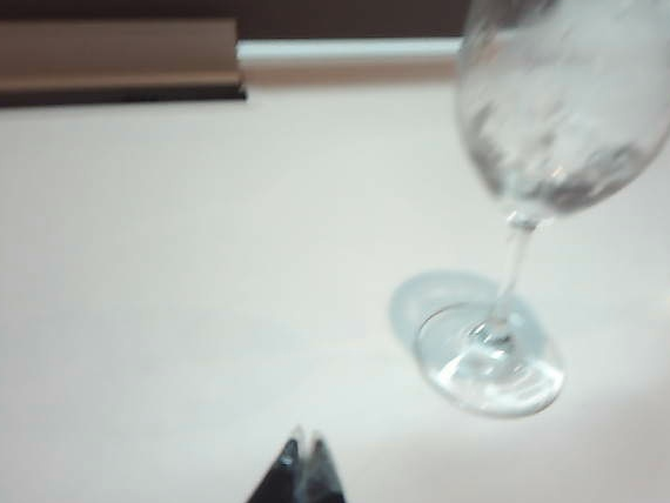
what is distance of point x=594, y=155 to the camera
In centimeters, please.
17 cm
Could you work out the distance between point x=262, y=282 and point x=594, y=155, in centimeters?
20 cm
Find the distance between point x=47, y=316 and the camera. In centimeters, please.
29 cm
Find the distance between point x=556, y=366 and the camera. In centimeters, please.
27 cm
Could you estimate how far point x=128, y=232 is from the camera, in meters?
0.35 m
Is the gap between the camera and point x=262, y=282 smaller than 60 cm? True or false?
True
